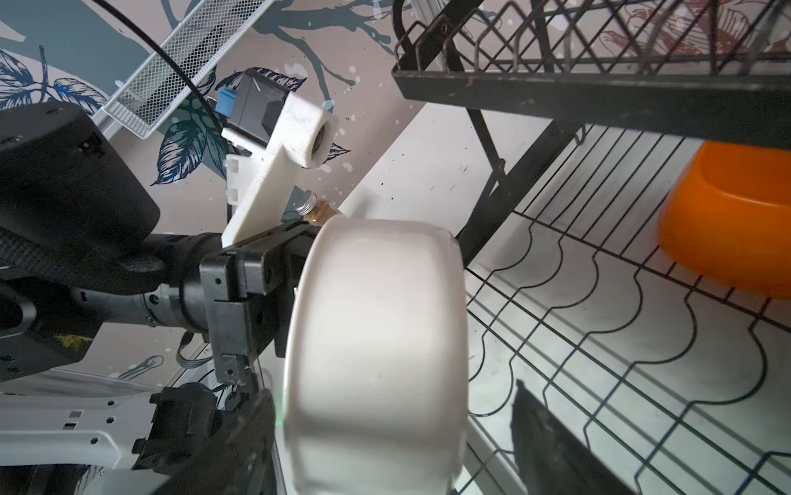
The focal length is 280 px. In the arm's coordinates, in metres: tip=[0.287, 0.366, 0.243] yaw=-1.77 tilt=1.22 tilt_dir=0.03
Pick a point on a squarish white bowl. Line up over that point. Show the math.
Squarish white bowl: pixel (376, 342)
Going straight down, the gripper lands at: (390, 402)
Gap right in the picture ≈ 0.008 m, ignoring height (the point only appears left of the landing spot because of the viewpoint)
Gap up in the picture ≈ 0.011 m
Picture right, in the arm's axes = (cos(yaw), sin(yaw)) = (cos(-1.77), sin(-1.77)) = (-0.198, -0.980)
Picture up, in the arm's axes = (-sin(yaw), cos(yaw)) = (0.980, -0.198)
Move = gap right × picture right + gap up × picture up = 0.008 × (-0.198, -0.980) + 0.011 × (0.980, -0.198) = (0.009, -0.010) m
Target = tip + move = (0.287, 0.366) + (0.009, -0.010) = (0.296, 0.356) m
Length of the move = √(0.009² + (-0.010)²) = 0.013 m
Lined up already (within 0.02 m)? 0.013 < 0.02, so yes
